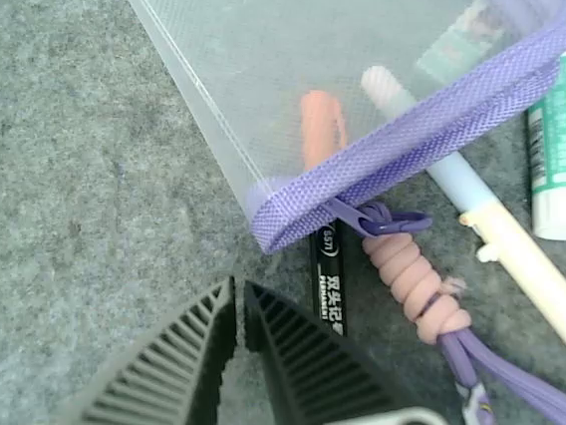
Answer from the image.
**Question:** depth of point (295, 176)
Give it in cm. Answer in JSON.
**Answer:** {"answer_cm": 16.5}

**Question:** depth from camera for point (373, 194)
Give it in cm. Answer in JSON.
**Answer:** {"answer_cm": 14.4}

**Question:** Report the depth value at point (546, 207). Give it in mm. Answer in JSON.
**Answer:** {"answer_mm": 150}

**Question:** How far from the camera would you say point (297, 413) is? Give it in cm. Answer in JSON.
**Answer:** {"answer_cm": 8.1}

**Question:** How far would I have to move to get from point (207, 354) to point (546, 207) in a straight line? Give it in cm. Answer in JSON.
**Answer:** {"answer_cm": 11.9}

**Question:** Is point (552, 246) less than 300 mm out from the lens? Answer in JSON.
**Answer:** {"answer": true}

